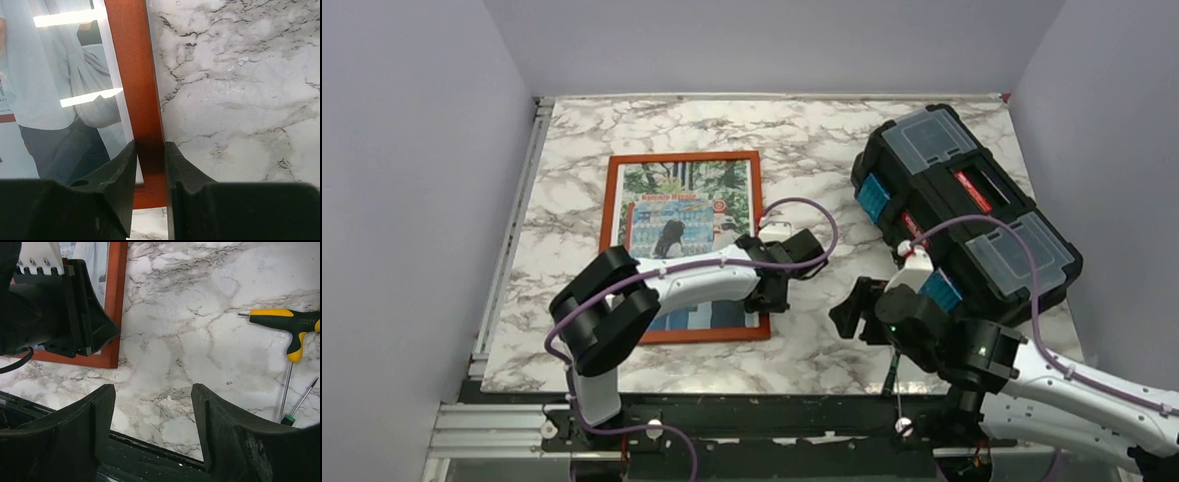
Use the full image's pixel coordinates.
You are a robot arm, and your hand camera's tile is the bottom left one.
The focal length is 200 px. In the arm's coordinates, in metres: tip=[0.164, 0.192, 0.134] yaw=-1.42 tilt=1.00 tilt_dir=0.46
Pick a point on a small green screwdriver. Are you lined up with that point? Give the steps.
Small green screwdriver: at (300, 404)
Where the gripper would land, going straight down: (197, 382)
Offset right in the image: about 0.114 m
Offset up in the image: about -0.023 m
Image right, in the arm's axes = (cos(yaw), sin(yaw)) = (cos(-1.42), sin(-1.42)) = (0.150, -0.989)
Image up, in the arm's axes = (-sin(yaw), cos(yaw)) = (0.989, 0.150)
Move = offset right * image right + offset up * image up = 0.114 * (0.150, -0.989) + (-0.023) * (0.989, 0.150) = (-0.006, -0.116) m
New position = tip + move = (0.164, 0.192) + (-0.006, -0.116) = (0.158, 0.076) m
Distance to move = sqrt((-0.006)^2 + (-0.116)^2) = 0.116 m
Lined up (within 0.02 m)? 0.116 >= 0.02, so no
